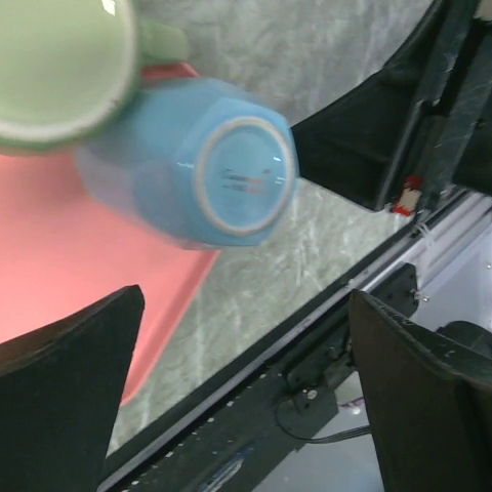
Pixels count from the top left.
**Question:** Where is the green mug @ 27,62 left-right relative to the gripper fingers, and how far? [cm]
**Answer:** Left: 6.8 centimetres

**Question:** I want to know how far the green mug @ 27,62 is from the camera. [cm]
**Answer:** 12.5 centimetres

